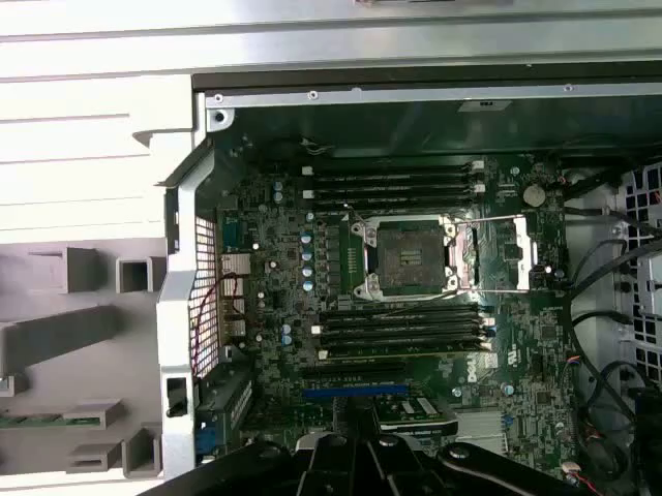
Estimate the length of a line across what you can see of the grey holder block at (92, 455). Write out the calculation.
Physical size ~ 2.2 cm
Opposite edges: (92, 445), (94, 472)
Apparent size = sqrt((94 - 92)**2 + (472 - 445)**2) = 27 px
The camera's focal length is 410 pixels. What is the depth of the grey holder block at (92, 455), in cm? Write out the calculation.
Distance from the camera = focal length * physical size / apparent size = 410 * 2.2 / 27 = 33.4 cm
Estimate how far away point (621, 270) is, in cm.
37.6
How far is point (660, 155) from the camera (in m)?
0.352
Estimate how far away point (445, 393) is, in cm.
36.1
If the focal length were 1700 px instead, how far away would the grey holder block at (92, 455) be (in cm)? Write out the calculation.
Distance from the camera = focal length * physical size / apparent size = 1700 * 2.2 / 27 = 138.5 cm
